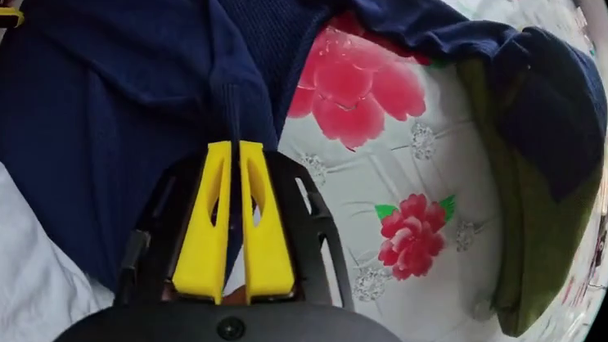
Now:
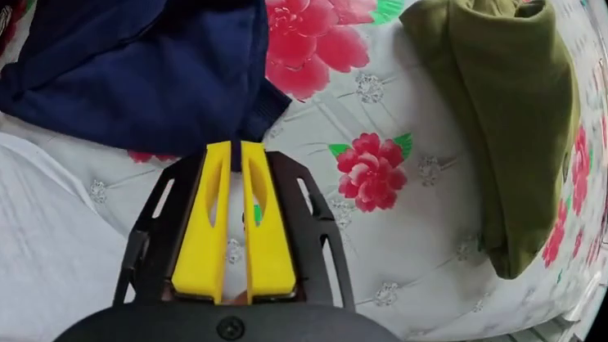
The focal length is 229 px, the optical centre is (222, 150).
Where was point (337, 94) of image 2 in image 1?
[391, 146]
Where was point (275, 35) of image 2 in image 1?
[324, 62]
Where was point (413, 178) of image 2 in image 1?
[450, 244]
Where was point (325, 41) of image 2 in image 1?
[381, 79]
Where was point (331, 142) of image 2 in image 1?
[379, 202]
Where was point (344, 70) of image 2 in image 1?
[400, 118]
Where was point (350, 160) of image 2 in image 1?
[395, 224]
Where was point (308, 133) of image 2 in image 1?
[354, 189]
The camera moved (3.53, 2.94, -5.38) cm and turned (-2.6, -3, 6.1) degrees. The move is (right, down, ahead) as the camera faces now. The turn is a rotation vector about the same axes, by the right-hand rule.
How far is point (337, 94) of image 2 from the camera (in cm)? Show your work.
Same point in image 1: (391, 146)
Lens distortion: too large to triangulate
Depth ≈ 21.2 cm
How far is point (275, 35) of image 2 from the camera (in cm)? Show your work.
Same point in image 1: (324, 62)
Lens distortion: too large to triangulate
Depth ≈ 23.1 cm
